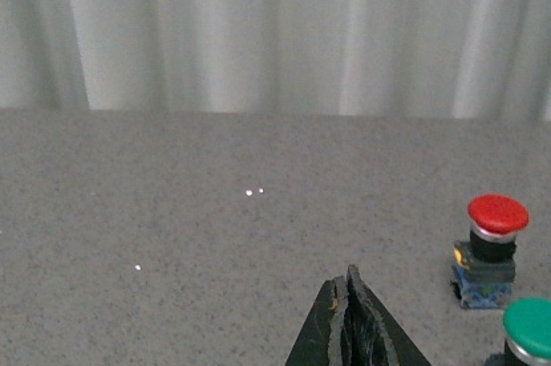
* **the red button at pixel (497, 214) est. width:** 0.036 meters
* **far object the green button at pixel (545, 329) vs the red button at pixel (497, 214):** the red button
